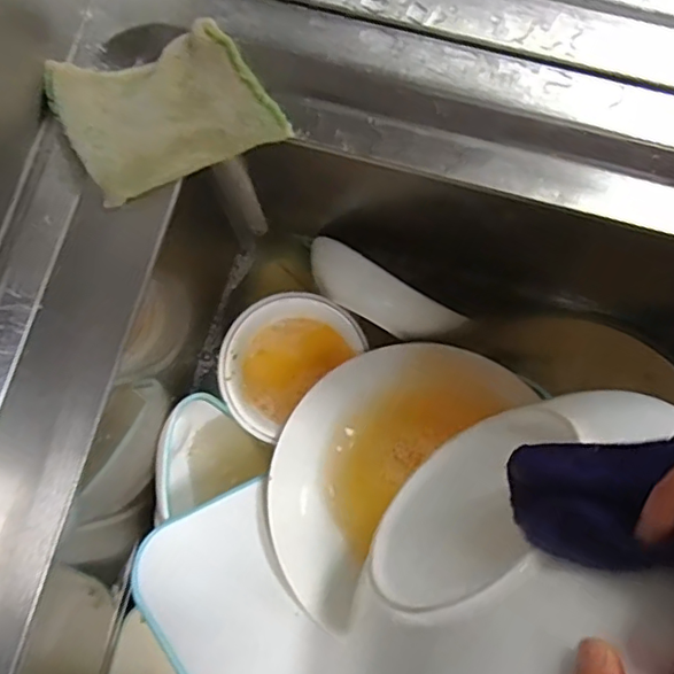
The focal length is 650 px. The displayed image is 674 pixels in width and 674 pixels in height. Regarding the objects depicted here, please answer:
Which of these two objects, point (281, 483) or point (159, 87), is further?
point (281, 483)

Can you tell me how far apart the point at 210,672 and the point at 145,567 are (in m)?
0.07

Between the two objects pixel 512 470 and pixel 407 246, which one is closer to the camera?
pixel 512 470

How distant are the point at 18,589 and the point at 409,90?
0.41 meters

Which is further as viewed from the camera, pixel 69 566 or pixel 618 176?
pixel 69 566

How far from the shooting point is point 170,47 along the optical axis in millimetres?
364

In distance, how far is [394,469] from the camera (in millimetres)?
491

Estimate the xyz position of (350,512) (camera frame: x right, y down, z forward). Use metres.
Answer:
(0.010, 0.129, 0.480)

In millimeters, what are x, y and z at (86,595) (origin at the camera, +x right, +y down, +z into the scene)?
(-186, 192, 487)

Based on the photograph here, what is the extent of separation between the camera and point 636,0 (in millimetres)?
374

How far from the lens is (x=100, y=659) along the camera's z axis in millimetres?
482

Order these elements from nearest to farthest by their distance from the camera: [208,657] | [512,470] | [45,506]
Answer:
[512,470]
[208,657]
[45,506]

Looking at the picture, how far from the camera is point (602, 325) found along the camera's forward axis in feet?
1.69

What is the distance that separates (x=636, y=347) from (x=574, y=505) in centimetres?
25.3

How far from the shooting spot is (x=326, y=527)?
0.47m

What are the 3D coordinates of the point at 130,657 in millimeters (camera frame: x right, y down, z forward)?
(-154, 239, 489)

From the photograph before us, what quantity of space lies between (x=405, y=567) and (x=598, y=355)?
237 millimetres

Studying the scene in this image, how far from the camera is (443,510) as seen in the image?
40.1cm

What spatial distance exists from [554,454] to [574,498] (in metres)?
0.03

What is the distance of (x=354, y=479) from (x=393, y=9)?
1.031 feet

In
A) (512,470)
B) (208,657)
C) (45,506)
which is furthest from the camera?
(45,506)

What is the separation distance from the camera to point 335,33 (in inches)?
14.31

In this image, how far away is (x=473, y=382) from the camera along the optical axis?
1.627 feet
